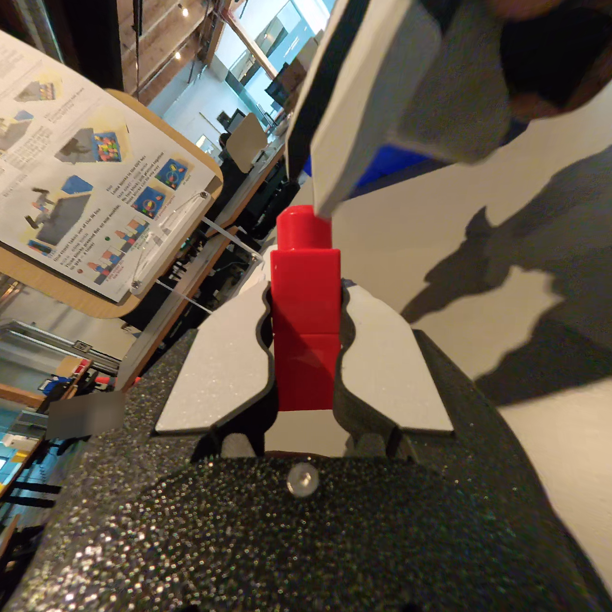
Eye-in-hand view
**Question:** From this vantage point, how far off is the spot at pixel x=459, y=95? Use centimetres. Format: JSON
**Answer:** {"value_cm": 8.0}

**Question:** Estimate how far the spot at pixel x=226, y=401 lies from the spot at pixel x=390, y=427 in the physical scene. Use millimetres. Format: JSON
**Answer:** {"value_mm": 43}

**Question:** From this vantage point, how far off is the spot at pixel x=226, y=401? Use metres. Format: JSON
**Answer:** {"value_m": 0.069}

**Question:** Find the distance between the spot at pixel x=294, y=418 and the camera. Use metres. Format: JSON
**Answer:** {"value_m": 0.230}

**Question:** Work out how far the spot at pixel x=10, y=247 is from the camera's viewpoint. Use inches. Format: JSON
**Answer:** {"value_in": 14.5}

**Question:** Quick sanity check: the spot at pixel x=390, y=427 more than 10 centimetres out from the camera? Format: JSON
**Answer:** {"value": false}

